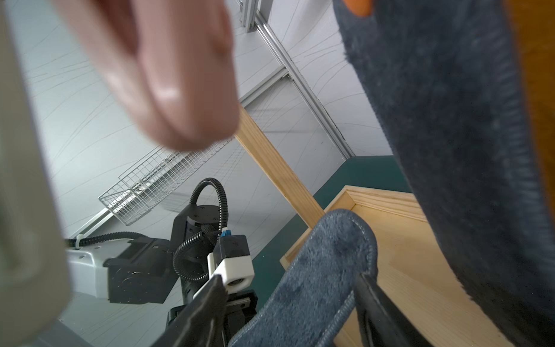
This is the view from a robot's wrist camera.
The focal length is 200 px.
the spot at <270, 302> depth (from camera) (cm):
16
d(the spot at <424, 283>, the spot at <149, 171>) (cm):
72
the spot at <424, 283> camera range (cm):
27
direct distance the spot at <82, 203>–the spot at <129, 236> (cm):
47
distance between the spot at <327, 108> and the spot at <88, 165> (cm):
76
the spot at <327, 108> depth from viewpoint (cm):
72
